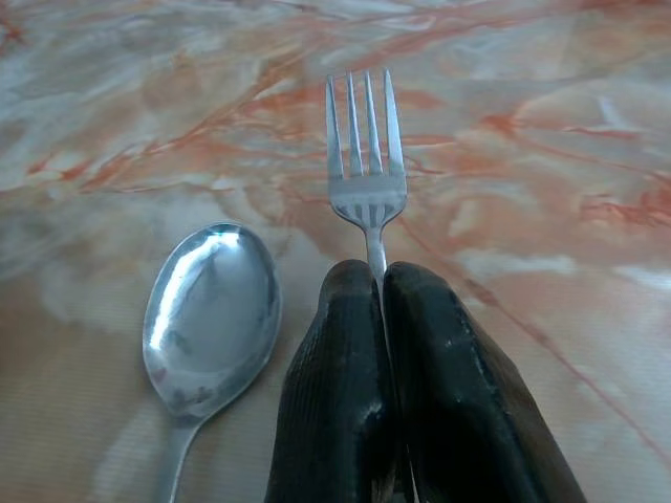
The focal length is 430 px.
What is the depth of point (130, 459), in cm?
10.8
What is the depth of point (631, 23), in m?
0.259
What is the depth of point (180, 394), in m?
0.116
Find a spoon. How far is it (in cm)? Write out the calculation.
Position in the image: (213, 312)
Opposite edges: (162, 469), (243, 228)
Span in the image = √((243 − 162)² + (469 − 228)²) = 254 px
Real span ≈ 7.8 cm
Distance = focal length × real span ÷ span in the image = 430 × 7.8 ÷ 254 = 13.2 cm
